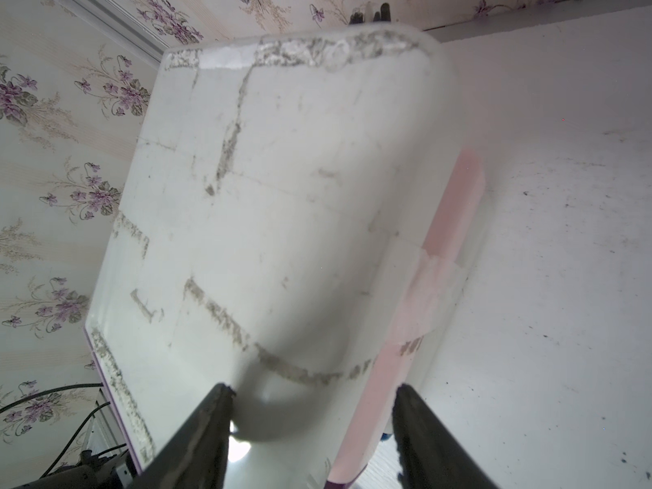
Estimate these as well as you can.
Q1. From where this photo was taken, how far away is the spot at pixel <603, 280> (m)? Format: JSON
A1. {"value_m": 0.224}

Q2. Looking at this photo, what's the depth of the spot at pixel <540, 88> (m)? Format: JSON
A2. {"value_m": 0.267}

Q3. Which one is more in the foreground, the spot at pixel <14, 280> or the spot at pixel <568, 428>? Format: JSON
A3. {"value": "spot at pixel <568, 428>"}

